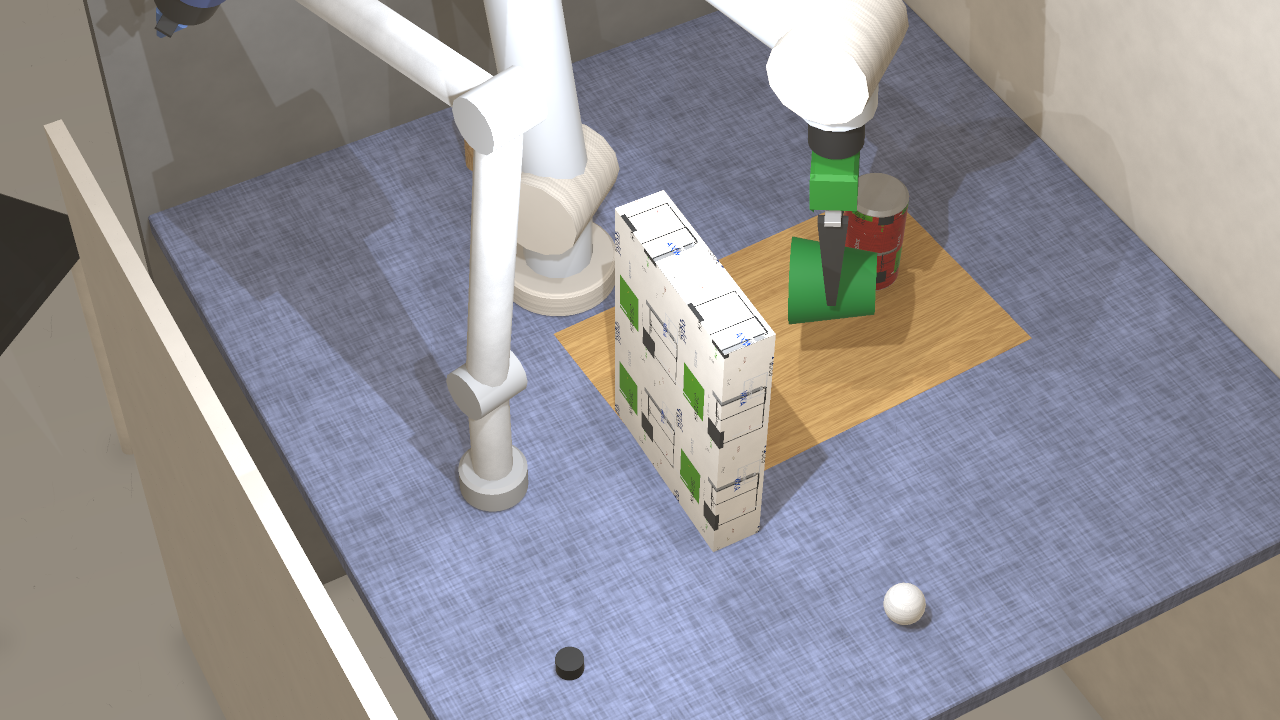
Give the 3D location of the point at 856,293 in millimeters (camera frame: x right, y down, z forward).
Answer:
(215, -66, 2105)

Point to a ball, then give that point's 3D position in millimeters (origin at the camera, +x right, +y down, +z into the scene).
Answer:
(904, 603), at (249, 229, 1993)

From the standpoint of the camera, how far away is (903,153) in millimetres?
2450

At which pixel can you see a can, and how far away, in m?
[879, 223], 2.222 m

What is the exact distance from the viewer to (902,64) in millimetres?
2552

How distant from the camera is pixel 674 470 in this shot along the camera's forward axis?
2.09 m

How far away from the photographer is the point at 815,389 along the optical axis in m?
2.21

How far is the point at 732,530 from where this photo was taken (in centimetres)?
206.3

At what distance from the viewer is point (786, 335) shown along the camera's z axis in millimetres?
2262

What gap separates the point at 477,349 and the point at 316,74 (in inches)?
22.17

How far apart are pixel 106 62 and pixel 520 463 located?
60.7 centimetres

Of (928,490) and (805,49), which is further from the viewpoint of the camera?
(928,490)

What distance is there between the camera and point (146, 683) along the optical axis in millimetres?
2905

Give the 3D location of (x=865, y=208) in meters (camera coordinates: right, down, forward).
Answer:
(0.236, -0.158, 2.217)

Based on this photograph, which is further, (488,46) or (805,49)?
(488,46)

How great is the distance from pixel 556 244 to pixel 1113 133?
25.18 inches

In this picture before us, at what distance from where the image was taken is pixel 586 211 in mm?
2183

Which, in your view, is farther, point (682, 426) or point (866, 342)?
point (866, 342)

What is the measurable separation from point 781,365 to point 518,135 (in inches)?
24.34
